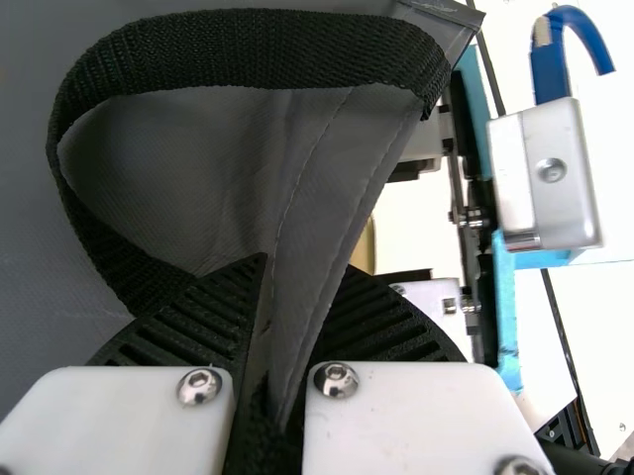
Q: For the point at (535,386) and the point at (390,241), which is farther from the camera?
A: the point at (535,386)
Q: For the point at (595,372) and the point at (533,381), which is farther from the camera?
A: the point at (595,372)
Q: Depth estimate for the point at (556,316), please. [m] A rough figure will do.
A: 0.53 metres
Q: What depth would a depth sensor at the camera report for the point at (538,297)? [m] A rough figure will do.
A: 0.51 metres
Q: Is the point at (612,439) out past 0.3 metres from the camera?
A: yes
